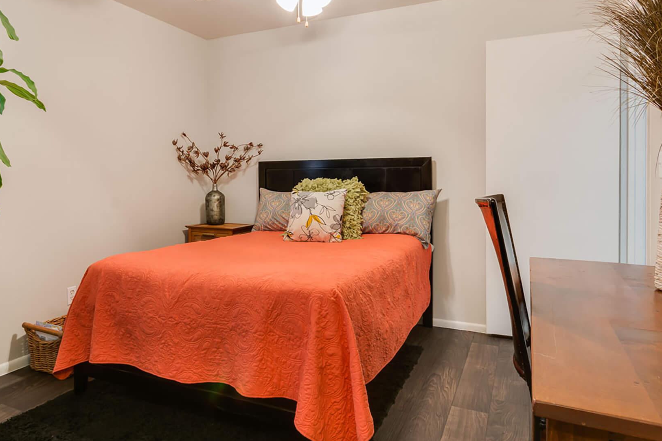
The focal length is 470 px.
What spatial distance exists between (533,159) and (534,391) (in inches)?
109

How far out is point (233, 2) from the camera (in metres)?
3.46

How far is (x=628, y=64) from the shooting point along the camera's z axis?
5.89 ft

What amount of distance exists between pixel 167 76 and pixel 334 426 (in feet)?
10.7

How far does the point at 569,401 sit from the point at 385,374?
2100 mm

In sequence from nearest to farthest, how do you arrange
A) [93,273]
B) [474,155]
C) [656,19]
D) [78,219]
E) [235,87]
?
[656,19] → [93,273] → [78,219] → [474,155] → [235,87]

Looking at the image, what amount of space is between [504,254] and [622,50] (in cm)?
74

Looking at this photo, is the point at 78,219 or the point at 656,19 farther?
the point at 78,219

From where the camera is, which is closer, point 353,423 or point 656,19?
point 656,19

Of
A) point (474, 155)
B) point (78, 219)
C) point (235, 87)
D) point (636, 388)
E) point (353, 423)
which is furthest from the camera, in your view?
point (235, 87)

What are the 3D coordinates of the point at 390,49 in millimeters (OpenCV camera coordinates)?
(471, -1400, 3837)

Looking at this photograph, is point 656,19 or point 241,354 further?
point 241,354

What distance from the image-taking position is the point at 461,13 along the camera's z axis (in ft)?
11.9

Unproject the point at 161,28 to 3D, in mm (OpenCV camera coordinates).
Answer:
(-1475, -1669, 3810)

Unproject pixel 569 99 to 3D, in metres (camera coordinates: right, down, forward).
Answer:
(1.50, -0.79, 3.19)

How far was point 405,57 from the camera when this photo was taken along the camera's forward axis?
3.80m

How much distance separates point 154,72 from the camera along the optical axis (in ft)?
12.3

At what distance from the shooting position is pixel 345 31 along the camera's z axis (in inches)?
156

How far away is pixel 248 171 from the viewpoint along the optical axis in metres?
4.44

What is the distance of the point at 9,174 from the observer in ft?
8.53

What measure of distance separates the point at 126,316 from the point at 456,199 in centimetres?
255

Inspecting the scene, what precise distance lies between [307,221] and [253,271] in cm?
117

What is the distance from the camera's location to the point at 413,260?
3.05m
